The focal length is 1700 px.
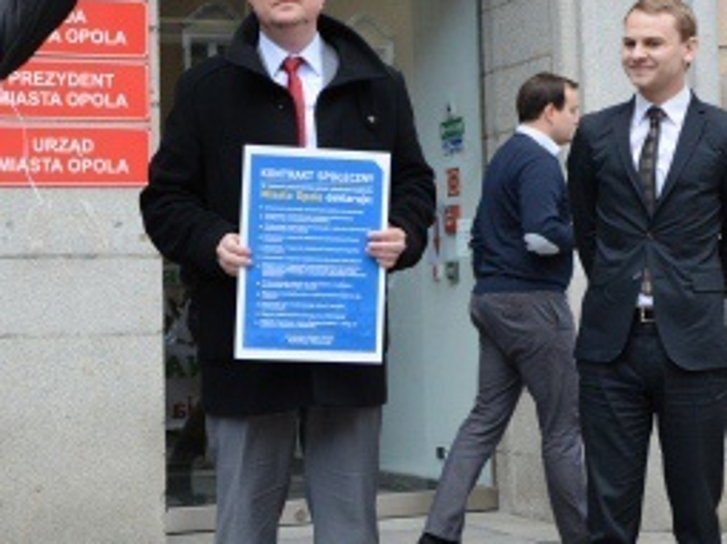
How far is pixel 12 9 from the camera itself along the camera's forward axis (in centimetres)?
427

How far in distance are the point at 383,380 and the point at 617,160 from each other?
112cm

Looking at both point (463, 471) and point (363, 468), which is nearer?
point (363, 468)

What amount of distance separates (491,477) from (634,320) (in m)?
4.51

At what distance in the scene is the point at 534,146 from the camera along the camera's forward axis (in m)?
7.43

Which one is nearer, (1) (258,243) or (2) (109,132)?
(1) (258,243)

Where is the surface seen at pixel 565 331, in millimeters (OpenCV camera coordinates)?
(869, 256, 7392)

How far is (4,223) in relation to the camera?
765 cm

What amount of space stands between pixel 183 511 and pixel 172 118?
4.29 metres

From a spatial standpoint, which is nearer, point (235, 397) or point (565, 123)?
point (235, 397)

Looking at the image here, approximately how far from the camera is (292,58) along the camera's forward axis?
15.5 feet

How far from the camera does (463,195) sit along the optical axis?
9677mm

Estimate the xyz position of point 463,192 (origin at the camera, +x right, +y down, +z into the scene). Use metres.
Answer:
(0.56, -0.45, 9.68)

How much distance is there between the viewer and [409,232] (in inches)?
184

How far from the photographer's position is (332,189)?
4578mm

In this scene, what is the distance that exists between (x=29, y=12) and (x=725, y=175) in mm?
2199

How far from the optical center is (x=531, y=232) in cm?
726

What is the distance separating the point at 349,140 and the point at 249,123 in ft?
0.92

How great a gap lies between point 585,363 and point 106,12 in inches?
142

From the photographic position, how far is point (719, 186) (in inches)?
206

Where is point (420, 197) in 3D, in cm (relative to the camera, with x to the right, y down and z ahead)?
(16, -21, 479)
